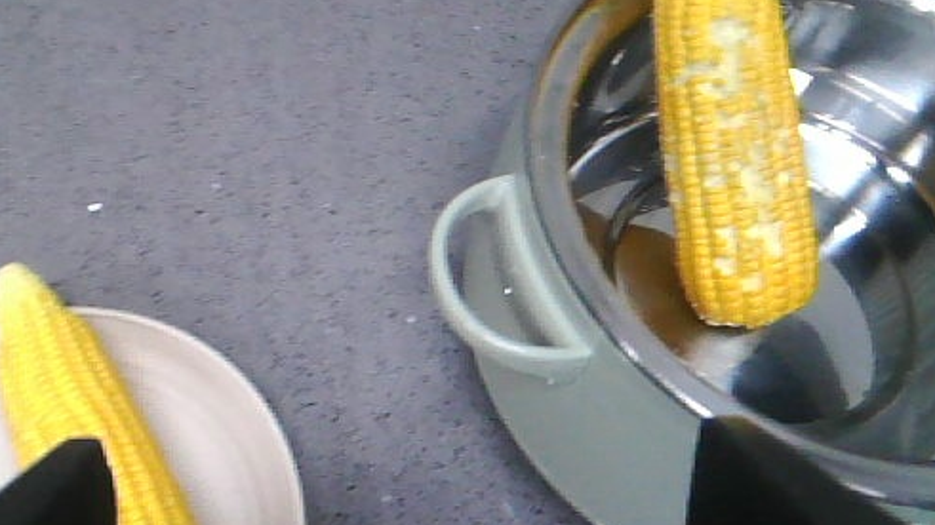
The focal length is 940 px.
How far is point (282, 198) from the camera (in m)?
0.462
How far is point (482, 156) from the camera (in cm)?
48.2
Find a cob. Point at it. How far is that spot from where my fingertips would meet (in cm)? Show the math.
Where the fingertips would meet: pixel (402, 489), depth ≈ 12.0 cm
Cob: pixel (730, 107), depth ≈ 33.5 cm
Ahead = object depth − fingertip depth = 33.5 − 12.0 = 21.5 cm
Right of the fingertips ≈ 11.6 cm
Down from the fingertips ≈ -8.2 cm
Distance = √(ahead² + right² + down²) = √(21.5² + 11.6² + (-8.2)²) = 25.8 cm
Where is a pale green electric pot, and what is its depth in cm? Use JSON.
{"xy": [894, 379], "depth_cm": 38.4}
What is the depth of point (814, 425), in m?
0.377
